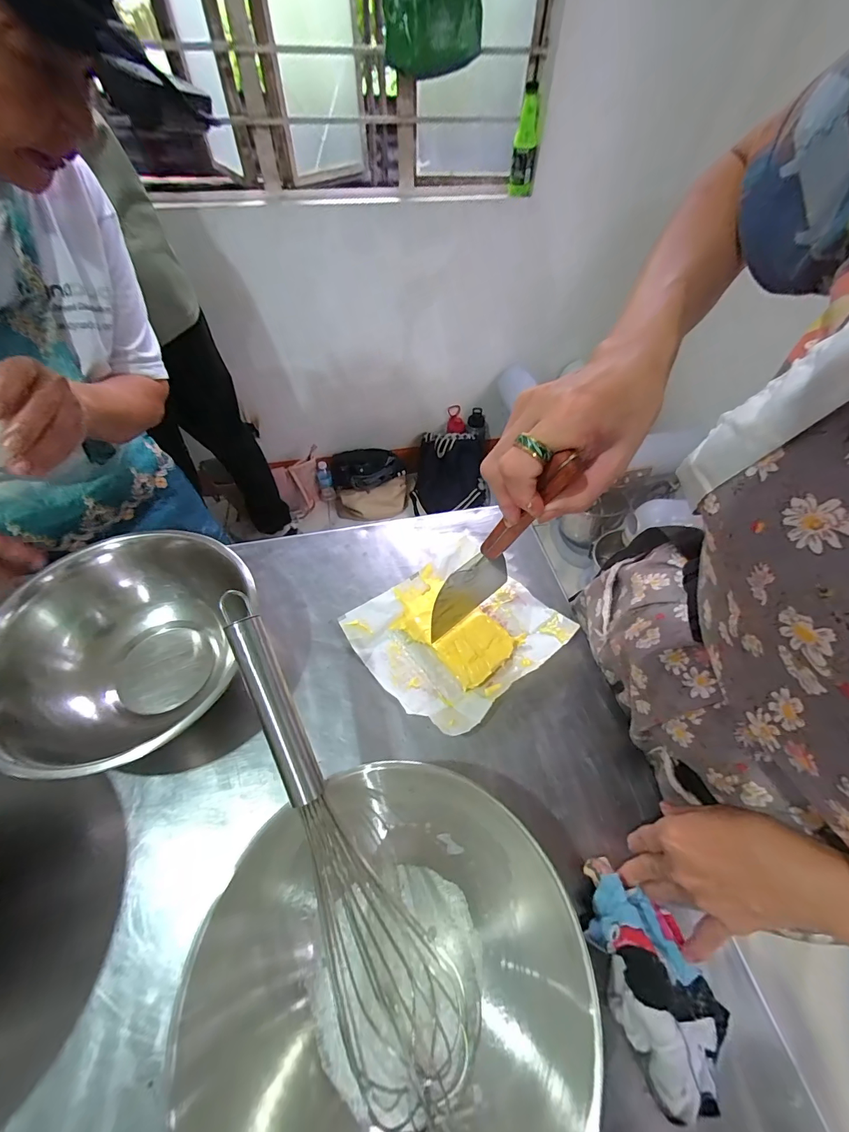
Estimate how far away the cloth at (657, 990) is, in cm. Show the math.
Endpoints: (589, 859), (717, 1116)
Actual span: about 20.8 cm
Span in the image = sqrt((717 - 589)^2 + (1116 - 859)^2) = 287 px
Focal length: about 400 px
Depth = focal length * actual span / span in the image = 400 * 20.8 / 287 = 29.0 cm
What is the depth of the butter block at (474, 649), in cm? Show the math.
Endpoints: (449, 671), (503, 626)
Actual span: about 7.8 cm
Span in the image = sqrt((503 - 449)^2 + (671 - 626)^2) = 70 px
Depth = focal length * actual span / span in the image = 400 * 7.8 / 70 = 44.6 cm
